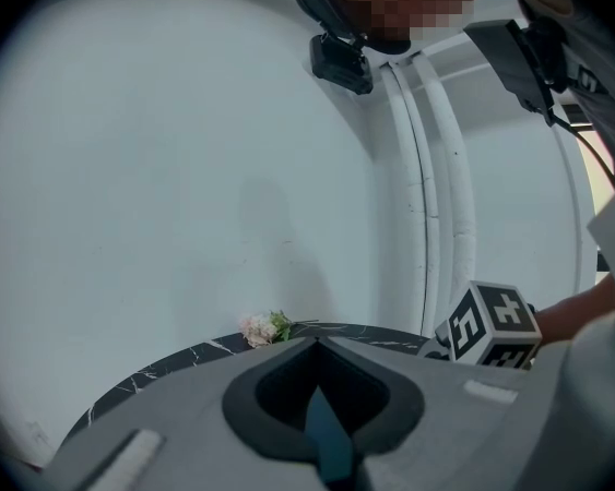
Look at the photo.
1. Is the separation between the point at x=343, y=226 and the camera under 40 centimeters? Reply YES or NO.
NO.
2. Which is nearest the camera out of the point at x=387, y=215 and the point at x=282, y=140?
point at x=282, y=140
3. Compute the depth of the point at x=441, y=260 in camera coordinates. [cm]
52.9
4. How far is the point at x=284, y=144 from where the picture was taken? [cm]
58.9
